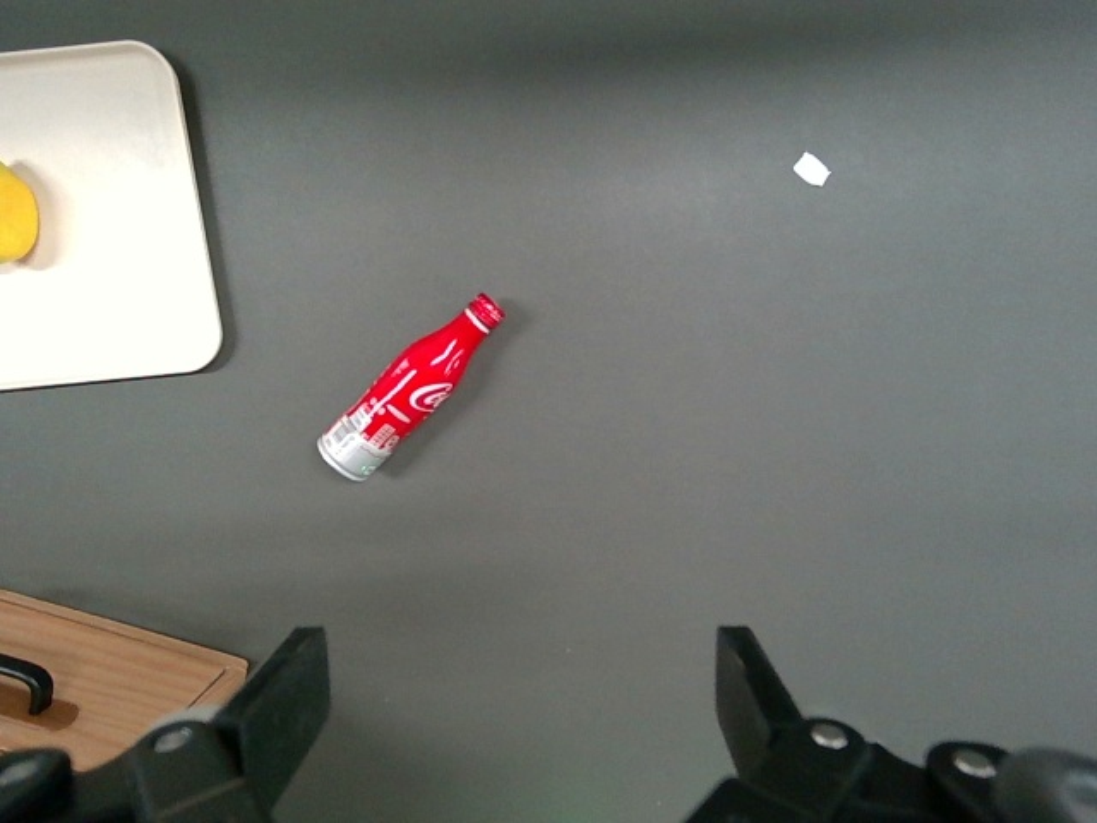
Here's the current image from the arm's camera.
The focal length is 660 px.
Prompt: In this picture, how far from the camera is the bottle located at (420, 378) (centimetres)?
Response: 51.3

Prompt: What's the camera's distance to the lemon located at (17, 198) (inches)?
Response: 21.1

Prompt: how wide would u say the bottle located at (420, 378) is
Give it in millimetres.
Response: 50

